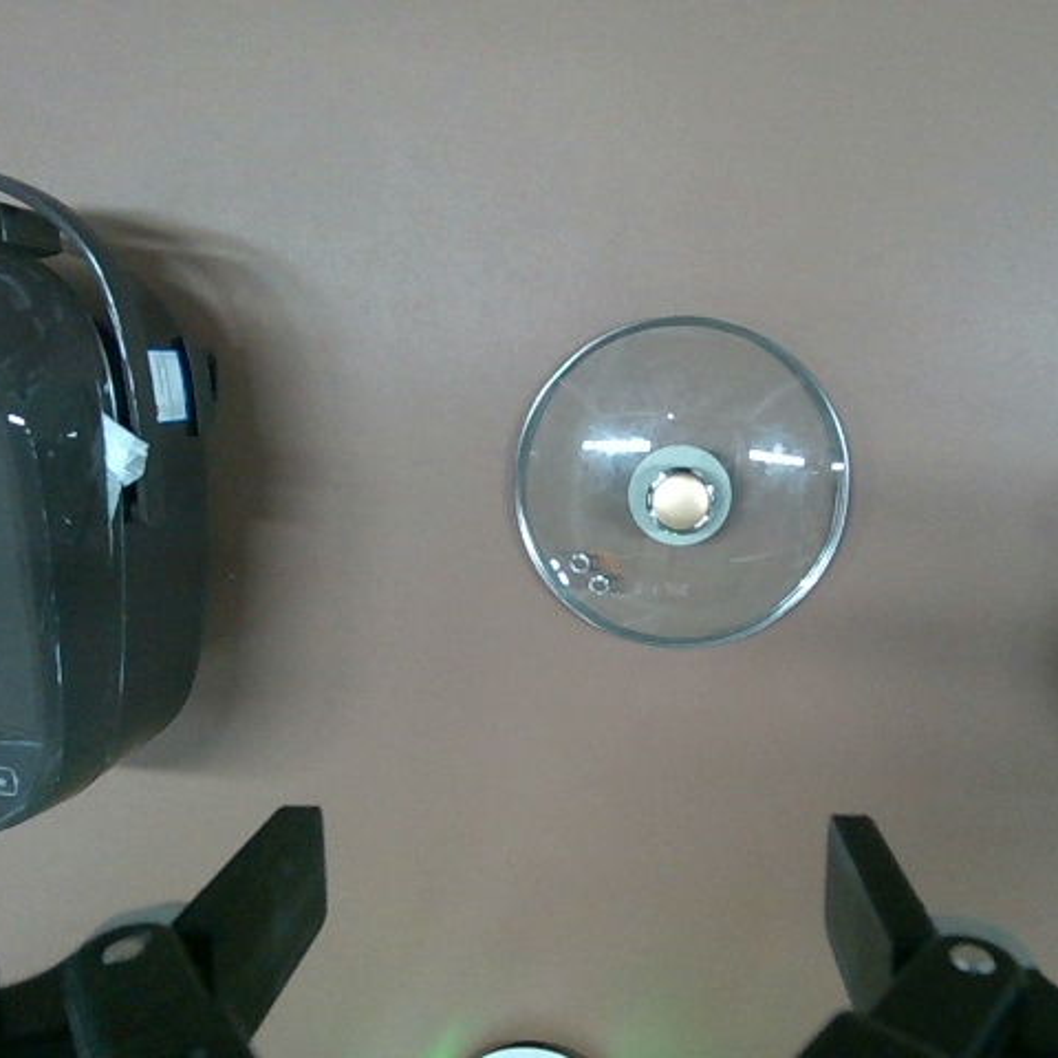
Q1. how wide would u say the lid at <684, 457> is
I need it in inches.
A1. 9.4 inches

